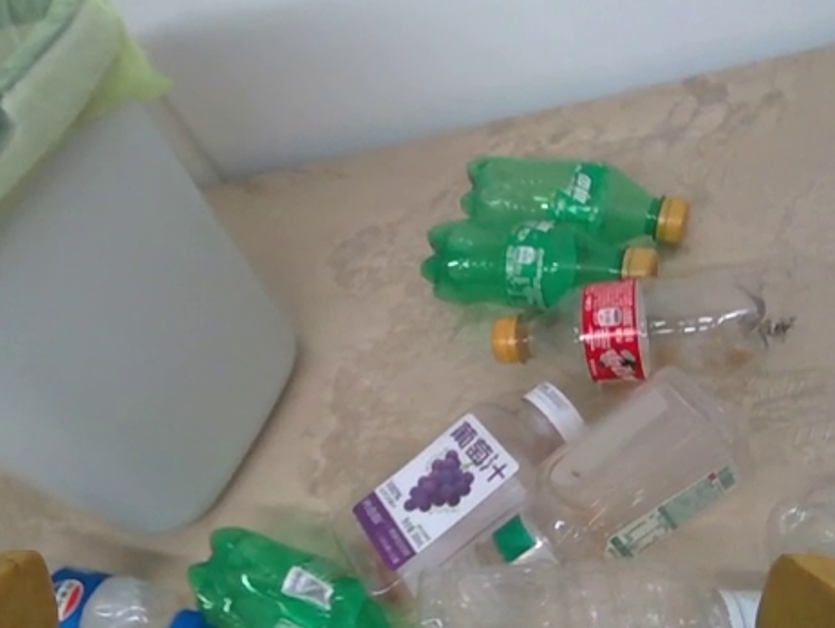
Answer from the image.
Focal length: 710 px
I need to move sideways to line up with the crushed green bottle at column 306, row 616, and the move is 5.6 centimetres left.
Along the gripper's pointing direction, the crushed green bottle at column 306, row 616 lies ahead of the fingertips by 21.3 centimetres.
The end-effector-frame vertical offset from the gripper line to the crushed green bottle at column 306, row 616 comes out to 24.8 centimetres down.
